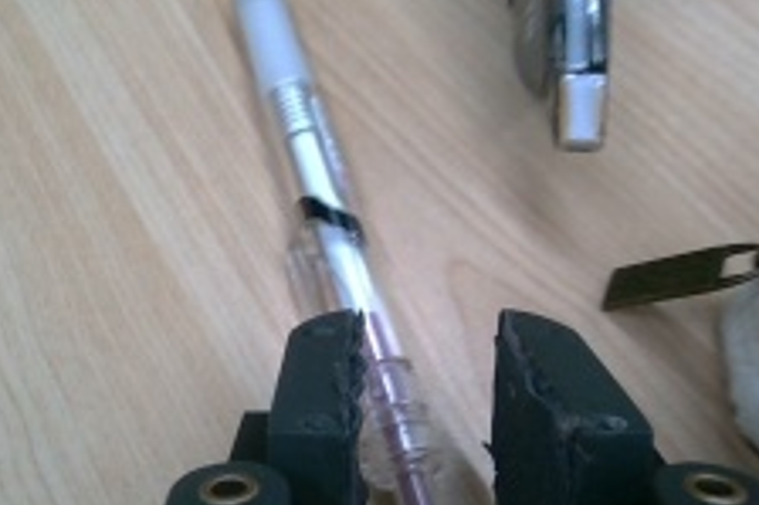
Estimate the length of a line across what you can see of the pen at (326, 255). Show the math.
Real size ~ 1.4 cm
Edge pixels: (292, 267), (363, 244)
Apparent size = sqrt((363 - 292)**2 + (267 - 244)**2) = 75 px
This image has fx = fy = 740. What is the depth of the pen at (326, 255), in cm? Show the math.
Distance from the camera = focal length * real size / apparent size = 740 * 1.4 / 75 = 13.8 cm
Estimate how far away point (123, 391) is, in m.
0.126
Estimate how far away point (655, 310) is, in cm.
13.7
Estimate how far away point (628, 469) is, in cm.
7.2
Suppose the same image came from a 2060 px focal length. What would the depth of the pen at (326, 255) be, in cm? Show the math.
Distance from the camera = focal length * real size / apparent size = 2060 * 1.4 / 75 = 38.5 cm
